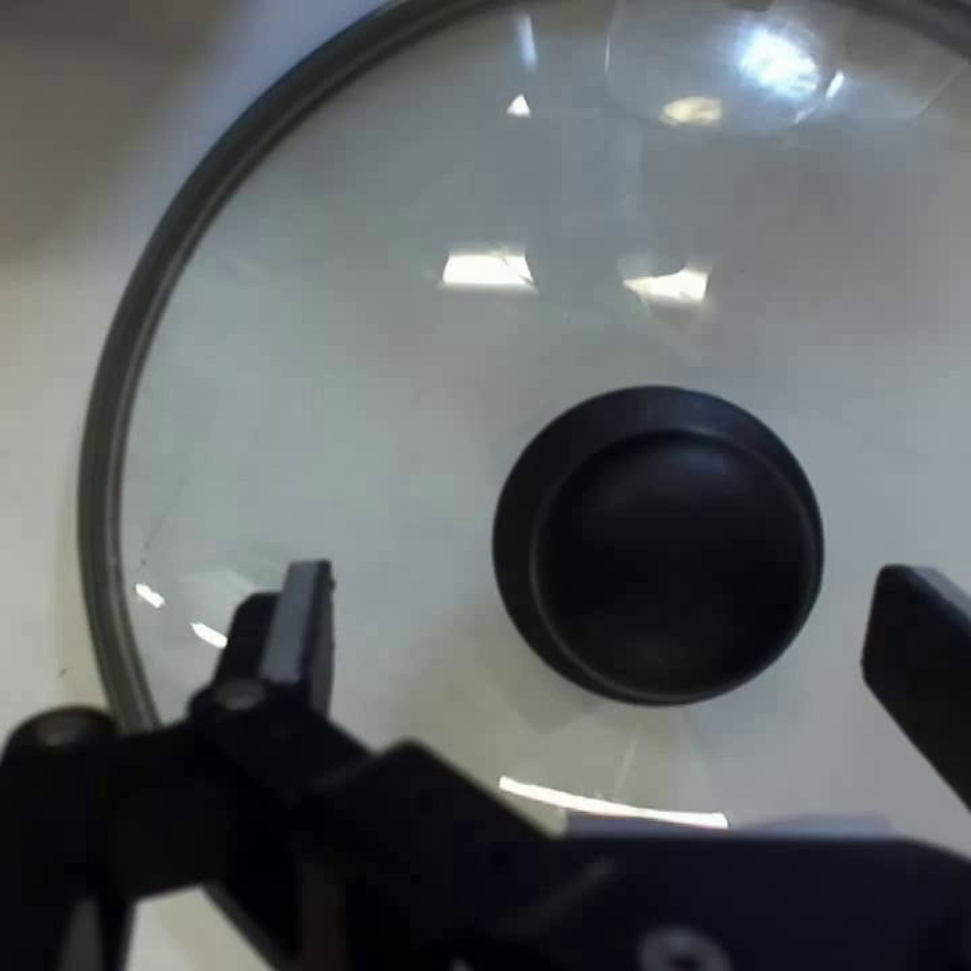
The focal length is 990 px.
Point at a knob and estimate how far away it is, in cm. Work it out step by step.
Pixel: (676, 560)
Edges: (542, 430), (773, 661)
Span in the image = sqrt((773 - 542)^2 + (661 - 430)^2) = 327 px
Actual span: about 6.1 cm
Distance = focal length * actual span / span in the image = 990 * 6.1 / 327 = 18.5 cm
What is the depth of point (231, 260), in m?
0.233
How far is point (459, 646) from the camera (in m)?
0.232
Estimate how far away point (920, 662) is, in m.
0.147
